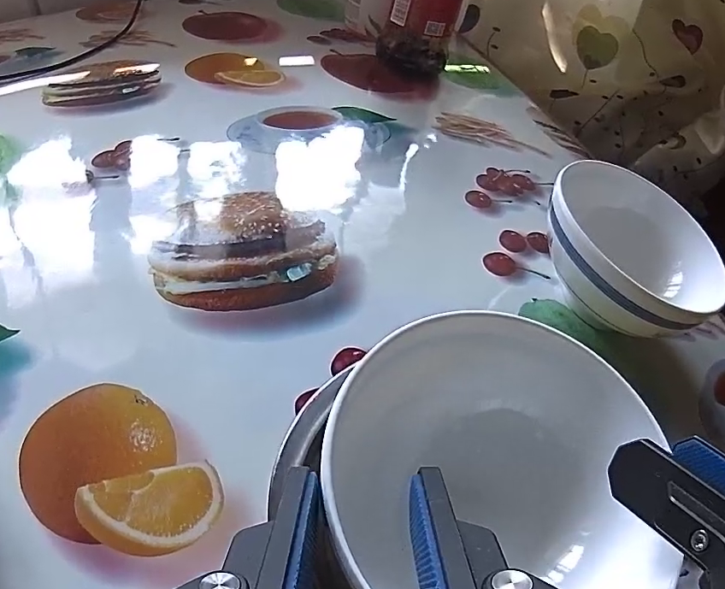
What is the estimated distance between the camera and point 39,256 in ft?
0.739

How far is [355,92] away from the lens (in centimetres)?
39.1

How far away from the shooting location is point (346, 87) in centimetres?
39.5

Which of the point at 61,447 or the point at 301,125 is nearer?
the point at 61,447

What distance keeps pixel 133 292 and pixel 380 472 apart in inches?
5.82

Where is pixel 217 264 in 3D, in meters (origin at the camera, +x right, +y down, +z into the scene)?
(-0.069, -0.015, 0.245)

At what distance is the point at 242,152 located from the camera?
0.309 metres

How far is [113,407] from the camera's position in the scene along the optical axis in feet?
0.607

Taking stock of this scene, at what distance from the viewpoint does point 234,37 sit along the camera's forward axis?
433mm

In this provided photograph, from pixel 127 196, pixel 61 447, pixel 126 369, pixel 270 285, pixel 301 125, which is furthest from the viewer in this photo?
pixel 301 125

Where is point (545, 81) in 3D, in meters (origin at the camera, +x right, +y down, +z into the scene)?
(0.215, -0.256, 0.559)

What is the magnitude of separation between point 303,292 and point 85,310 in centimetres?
10.2

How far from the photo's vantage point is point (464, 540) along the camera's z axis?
0.289 ft

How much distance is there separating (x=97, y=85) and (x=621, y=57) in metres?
0.528

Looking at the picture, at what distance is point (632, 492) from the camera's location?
0.403ft

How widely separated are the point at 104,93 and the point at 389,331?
27.7 cm

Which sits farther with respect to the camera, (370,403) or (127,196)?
(127,196)

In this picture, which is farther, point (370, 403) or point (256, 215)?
point (256, 215)

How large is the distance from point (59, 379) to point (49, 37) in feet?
1.298

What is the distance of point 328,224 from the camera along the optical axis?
27.8cm

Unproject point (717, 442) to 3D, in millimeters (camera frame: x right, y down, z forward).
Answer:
(201, 77, 237)

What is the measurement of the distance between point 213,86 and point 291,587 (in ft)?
1.189

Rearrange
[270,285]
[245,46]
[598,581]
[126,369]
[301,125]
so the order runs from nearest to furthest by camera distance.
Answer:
[598,581] → [126,369] → [270,285] → [301,125] → [245,46]
